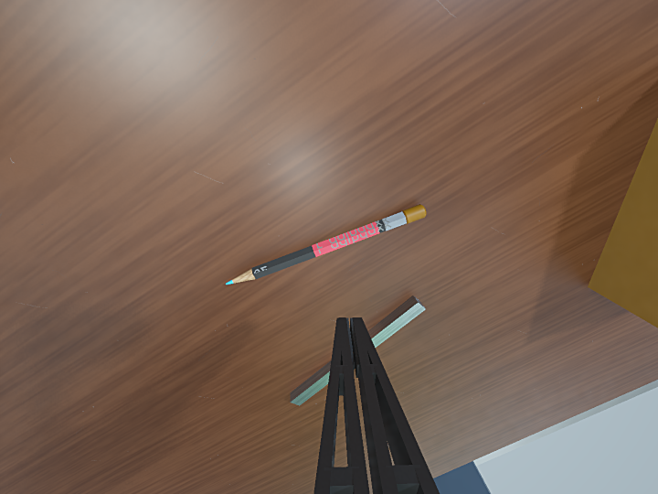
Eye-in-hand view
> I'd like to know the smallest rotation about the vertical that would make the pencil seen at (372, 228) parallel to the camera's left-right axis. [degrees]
18
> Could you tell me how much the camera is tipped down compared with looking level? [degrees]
59
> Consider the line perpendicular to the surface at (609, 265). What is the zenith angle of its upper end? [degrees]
90
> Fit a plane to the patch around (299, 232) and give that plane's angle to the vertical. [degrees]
90
